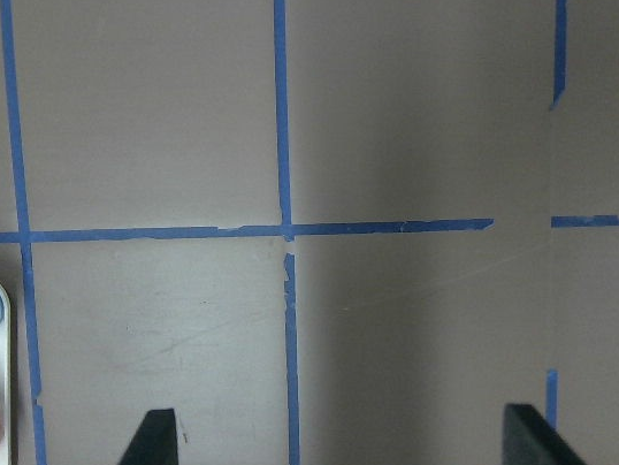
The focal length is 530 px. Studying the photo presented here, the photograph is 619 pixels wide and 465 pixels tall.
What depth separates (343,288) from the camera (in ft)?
1.603

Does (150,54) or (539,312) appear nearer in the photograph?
(150,54)

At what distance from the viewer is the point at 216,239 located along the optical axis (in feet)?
1.581

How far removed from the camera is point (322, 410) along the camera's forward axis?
1.643 ft

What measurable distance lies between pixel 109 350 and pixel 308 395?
0.189 meters

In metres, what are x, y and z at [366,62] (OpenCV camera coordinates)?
(0.050, -0.149, 0.467)

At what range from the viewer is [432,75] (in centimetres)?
46.9

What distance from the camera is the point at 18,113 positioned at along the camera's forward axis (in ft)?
1.531

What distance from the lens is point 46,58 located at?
0.462 metres

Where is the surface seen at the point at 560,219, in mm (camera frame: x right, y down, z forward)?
(226, -12, 485)

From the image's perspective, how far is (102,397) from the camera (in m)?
0.496

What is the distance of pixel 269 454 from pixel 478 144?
0.344 m

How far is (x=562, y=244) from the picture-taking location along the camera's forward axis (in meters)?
0.488

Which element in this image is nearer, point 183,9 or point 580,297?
point 183,9

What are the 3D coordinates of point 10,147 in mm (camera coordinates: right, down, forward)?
(-267, -76, 470)

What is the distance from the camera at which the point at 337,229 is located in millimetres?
483

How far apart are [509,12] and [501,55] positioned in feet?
0.123

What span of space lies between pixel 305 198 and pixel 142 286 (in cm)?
17.0

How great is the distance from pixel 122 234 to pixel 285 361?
7.47 inches

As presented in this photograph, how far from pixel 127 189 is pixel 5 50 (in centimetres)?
16.1

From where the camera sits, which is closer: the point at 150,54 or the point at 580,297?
the point at 150,54
